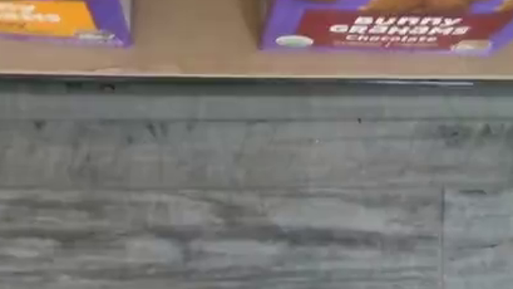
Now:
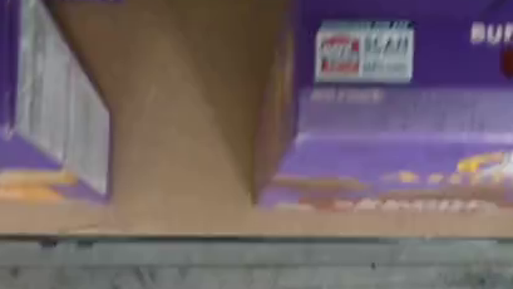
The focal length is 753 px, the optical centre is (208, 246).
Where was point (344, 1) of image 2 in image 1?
out of view
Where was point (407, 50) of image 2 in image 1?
out of view
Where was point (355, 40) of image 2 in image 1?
out of view
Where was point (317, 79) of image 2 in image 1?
out of view
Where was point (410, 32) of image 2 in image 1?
out of view
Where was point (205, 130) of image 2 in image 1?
out of view
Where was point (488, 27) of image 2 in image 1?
out of view
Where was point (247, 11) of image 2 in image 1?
out of view
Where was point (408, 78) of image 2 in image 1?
out of view
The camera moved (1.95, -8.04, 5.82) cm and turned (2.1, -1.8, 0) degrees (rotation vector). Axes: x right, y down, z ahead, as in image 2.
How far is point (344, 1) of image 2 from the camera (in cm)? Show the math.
Same point in image 1: out of view, so can't triangulate
Depth ≈ 19.8 cm
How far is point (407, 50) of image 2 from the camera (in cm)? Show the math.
Same point in image 1: out of view, so can't triangulate
Depth ≈ 19.6 cm
